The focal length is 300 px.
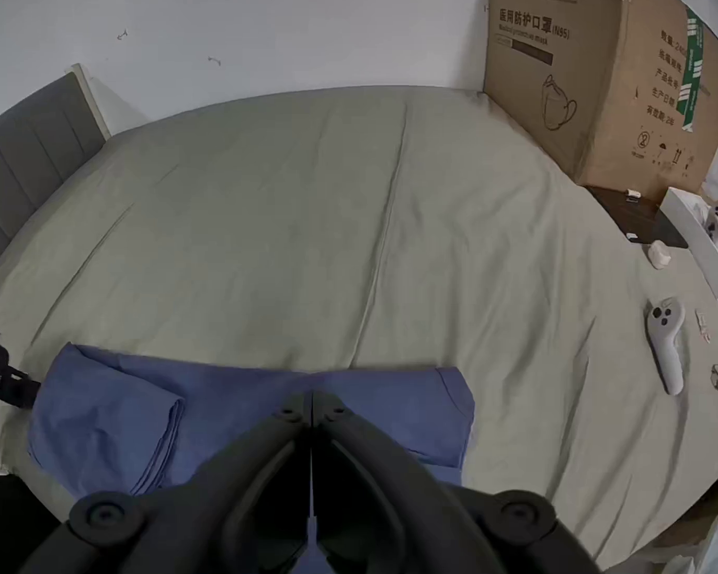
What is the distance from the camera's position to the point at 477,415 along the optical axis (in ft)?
0.788

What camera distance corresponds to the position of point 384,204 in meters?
0.417

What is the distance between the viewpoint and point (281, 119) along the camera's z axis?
660 mm

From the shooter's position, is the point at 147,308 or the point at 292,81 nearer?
the point at 147,308

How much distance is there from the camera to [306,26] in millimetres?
681

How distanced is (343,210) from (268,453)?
1.235ft

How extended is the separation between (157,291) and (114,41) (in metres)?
1.106

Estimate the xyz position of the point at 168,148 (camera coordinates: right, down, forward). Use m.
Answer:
(-0.495, -0.370, 0.617)

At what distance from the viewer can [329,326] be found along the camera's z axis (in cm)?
29.5

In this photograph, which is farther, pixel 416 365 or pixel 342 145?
pixel 342 145

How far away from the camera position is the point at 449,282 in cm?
33.0

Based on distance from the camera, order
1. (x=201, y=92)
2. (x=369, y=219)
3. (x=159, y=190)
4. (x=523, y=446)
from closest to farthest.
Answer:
(x=523, y=446) → (x=369, y=219) → (x=159, y=190) → (x=201, y=92)

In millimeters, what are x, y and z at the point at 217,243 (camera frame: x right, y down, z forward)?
(-193, -60, 373)

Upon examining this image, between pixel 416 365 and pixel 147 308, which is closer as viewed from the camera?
pixel 416 365

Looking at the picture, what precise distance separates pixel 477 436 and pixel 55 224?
0.914 metres

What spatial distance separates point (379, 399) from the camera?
0.243m

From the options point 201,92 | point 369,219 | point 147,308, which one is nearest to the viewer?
point 147,308

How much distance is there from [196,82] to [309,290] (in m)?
0.995

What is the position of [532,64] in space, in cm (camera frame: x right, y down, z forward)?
(46.7, -53.8, 53.4)

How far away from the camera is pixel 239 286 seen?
0.326 metres

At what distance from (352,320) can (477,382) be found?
0.137 m

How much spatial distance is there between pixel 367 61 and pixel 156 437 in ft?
3.516

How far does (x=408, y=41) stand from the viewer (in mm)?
732
